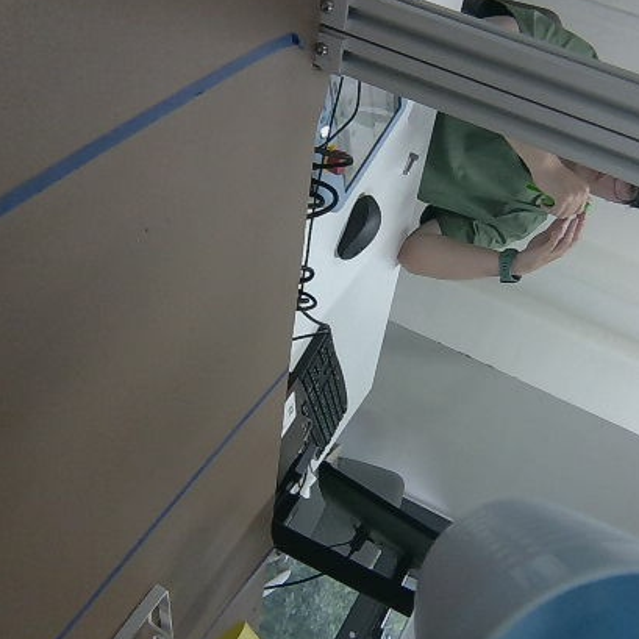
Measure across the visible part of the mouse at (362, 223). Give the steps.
Real size ~ 10.1 cm
Opposite edges: (349, 257), (373, 198)
Size in pixels = sqrt((373 - 349)**2 + (257 - 198)**2) = 64 px
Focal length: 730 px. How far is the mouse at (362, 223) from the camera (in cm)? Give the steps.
Depth = focal length * real size / size in pixels = 730 * 10.1 / 64 = 115.2 cm
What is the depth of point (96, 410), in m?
0.48
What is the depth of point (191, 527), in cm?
73.8
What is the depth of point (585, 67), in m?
0.46
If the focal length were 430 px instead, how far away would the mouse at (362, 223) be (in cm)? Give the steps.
Depth = focal length * real size / size in pixels = 430 * 10.1 / 64 = 67.9 cm
